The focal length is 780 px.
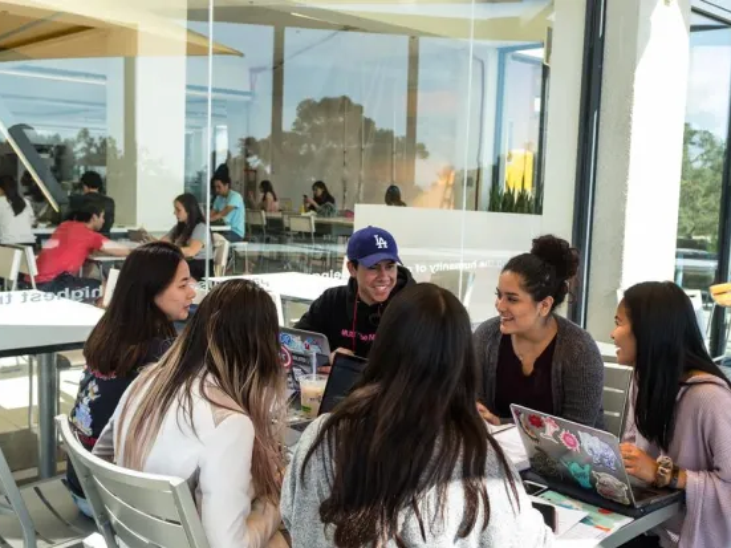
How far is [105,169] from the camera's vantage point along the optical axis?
4.56m

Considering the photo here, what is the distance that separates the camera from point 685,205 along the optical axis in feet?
20.4

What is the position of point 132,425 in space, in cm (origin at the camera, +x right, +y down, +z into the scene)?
(-54, 35, 181)

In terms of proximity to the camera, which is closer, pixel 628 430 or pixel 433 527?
pixel 433 527

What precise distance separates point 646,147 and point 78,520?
4.69 metres

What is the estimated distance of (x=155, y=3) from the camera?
478 cm

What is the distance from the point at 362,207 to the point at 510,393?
362 cm

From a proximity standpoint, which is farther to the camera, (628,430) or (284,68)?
(284,68)

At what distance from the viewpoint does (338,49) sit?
6039 mm

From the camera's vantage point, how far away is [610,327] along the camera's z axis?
5.73 metres

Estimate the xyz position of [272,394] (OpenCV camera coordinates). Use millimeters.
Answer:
(-219, 285, 1847)

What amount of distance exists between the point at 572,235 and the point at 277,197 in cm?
225

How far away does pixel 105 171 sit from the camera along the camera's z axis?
4.56m

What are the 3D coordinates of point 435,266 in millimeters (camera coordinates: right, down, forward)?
(575, -65, 6378)

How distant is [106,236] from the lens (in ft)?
15.2

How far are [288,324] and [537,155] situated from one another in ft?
9.32

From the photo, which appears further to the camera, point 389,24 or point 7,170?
point 389,24

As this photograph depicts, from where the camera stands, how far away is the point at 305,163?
5.86 m

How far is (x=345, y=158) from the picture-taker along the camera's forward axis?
6.12 metres

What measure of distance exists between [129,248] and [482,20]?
355 centimetres

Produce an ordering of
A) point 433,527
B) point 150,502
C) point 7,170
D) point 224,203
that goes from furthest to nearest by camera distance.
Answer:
point 224,203 > point 7,170 > point 150,502 > point 433,527

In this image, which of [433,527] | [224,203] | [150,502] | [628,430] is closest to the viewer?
[433,527]

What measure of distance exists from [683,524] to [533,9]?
210 inches
